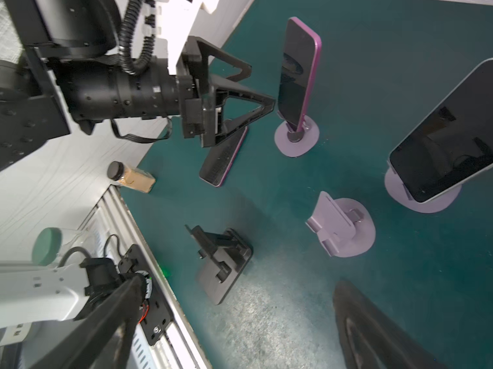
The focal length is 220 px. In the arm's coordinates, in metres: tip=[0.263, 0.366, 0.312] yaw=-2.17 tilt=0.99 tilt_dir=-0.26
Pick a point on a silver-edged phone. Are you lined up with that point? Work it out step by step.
Silver-edged phone: at (467, 131)
Going straight down, the gripper lands at: (323, 286)
Offset right in the image ≈ 0.167 m
Offset up in the image ≈ 0.126 m
Image right, in the arm's axes = (cos(yaw), sin(yaw)) = (cos(-2.17), sin(-2.17)) = (-0.564, -0.826)
Image up, in the arm's axes = (-sin(yaw), cos(yaw)) = (0.826, -0.564)
Move = offset right × image right + offset up × image up = 0.167 × (-0.564, -0.826) + 0.126 × (0.826, -0.564) = (0.010, -0.209) m
Target = tip + move = (0.263, 0.366) + (0.010, -0.209) = (0.273, 0.157) m
Length of the move = √(0.010² + (-0.209)²) = 0.209 m
Lined up (within 0.02 m)? 0.209 ≥ 0.02, so no
